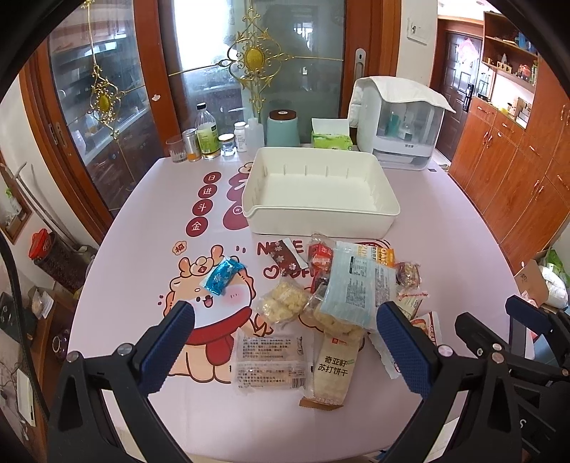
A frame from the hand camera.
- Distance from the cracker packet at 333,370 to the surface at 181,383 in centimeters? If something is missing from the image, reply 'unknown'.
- roughly 24.1 centimetres
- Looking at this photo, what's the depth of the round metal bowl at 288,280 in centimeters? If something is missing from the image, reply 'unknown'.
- unknown
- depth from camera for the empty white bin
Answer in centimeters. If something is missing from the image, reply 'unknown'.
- roughly 56.4 centimetres
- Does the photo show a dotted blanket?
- no
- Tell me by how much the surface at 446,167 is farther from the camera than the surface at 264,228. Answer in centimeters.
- roughly 153.7 centimetres
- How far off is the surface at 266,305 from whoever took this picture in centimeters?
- roughly 34.0 centimetres
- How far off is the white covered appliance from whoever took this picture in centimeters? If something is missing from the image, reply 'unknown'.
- roughly 52.7 centimetres
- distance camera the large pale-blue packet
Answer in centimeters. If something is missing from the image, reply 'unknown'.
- roughly 31.6 centimetres
